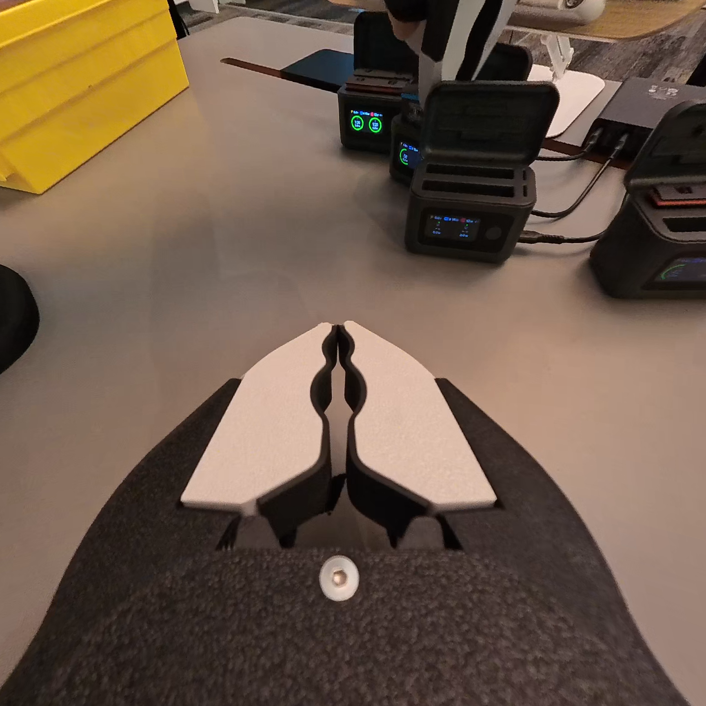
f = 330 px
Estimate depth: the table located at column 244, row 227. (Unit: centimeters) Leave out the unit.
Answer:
27.6
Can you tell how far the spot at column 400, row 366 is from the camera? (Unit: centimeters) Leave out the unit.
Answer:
10.2
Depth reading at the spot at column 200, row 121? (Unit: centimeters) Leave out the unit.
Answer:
38.7
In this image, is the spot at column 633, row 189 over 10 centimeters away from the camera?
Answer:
yep
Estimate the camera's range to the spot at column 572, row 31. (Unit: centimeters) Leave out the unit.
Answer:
23.8
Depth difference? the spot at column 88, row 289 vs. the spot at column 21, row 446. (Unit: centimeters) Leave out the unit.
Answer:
6.4
